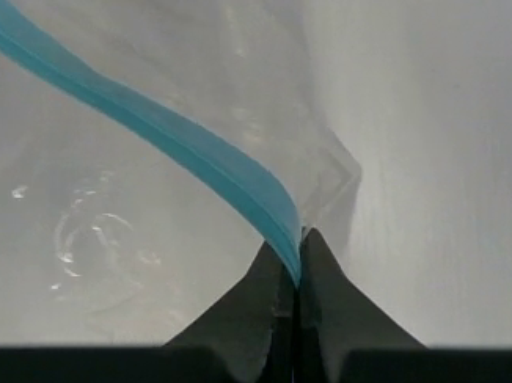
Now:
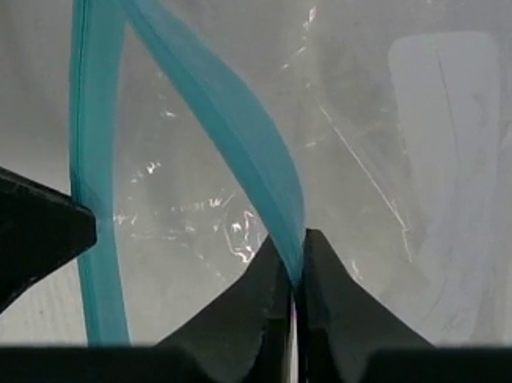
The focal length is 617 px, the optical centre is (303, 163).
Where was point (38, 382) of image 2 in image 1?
on the gripper
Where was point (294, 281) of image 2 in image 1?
on the gripper
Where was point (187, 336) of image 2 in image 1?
on the gripper
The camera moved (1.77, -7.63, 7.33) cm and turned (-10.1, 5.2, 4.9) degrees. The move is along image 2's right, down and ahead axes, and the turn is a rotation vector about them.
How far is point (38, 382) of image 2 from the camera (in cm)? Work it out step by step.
Same point in image 1: it moves with the camera, so can't triangulate
Depth ≈ 3.3 cm
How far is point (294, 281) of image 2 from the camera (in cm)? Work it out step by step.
Same point in image 1: it moves with the camera, so can't triangulate
Depth ≈ 11.1 cm
